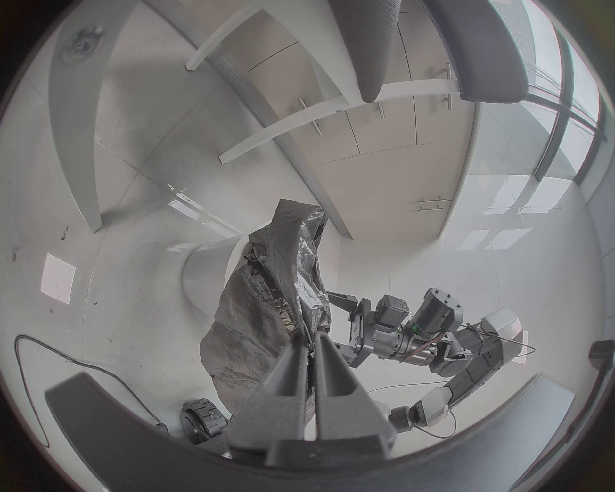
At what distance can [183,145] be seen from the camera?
31.5cm

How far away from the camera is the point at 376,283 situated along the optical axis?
3.690 ft

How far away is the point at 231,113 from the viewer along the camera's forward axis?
0.435 m

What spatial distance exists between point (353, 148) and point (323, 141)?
4.72 inches

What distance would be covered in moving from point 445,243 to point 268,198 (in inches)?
47.30

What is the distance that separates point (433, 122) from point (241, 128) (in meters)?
0.657

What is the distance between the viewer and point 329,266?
1.154 meters

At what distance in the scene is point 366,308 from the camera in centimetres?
24.3

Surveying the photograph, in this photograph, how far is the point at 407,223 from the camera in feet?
3.203

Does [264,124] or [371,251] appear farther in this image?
[371,251]

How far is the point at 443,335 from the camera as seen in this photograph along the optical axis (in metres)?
0.167

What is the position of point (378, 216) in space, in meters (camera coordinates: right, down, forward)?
(0.439, -0.183, 0.971)

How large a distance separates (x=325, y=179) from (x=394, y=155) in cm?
32.9

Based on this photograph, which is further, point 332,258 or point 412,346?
point 332,258

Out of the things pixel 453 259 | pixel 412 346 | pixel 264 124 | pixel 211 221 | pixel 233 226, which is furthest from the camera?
pixel 453 259

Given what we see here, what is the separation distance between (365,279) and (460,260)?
2.295 ft

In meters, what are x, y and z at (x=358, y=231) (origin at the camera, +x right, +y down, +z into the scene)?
(0.375, -0.112, 1.181)

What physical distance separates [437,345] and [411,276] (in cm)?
98.1

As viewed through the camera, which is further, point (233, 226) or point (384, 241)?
point (384, 241)

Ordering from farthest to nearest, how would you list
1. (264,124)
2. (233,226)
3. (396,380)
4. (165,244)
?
(396,380) > (264,124) > (233,226) > (165,244)

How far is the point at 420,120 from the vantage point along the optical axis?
39.6 centimetres

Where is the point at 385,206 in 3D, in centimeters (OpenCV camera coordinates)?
(43.5, -22.5, 86.4)

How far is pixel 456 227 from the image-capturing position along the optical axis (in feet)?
3.186
